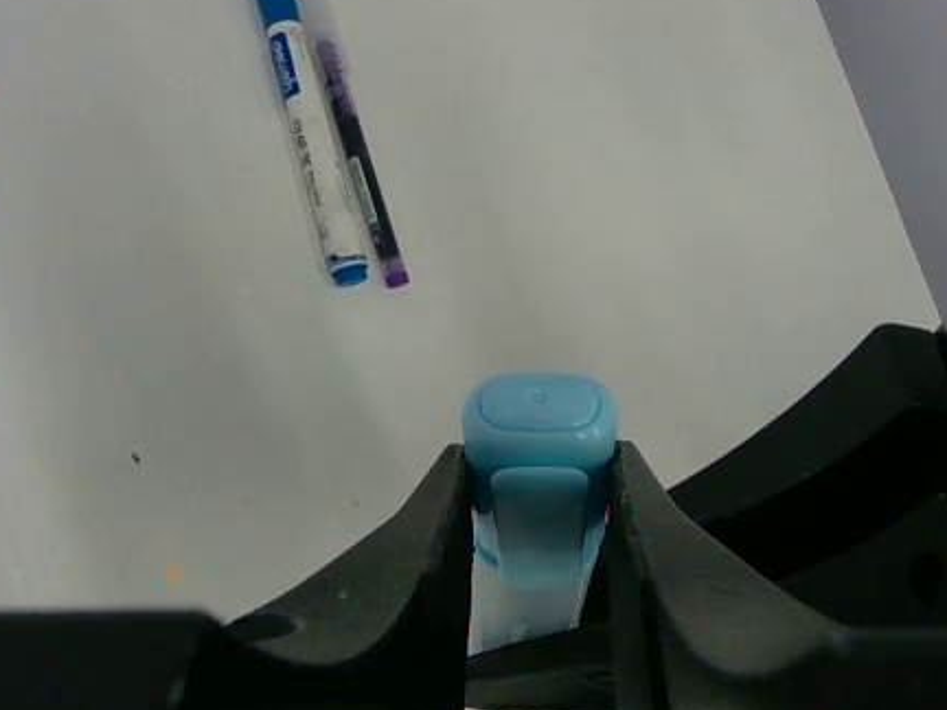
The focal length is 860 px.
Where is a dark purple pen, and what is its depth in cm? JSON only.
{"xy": [332, 66], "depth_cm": 37.2}
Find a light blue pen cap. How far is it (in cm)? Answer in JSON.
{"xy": [538, 430], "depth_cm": 12.6}
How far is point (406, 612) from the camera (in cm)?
8.0
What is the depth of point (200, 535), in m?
0.301
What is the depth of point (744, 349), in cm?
50.2
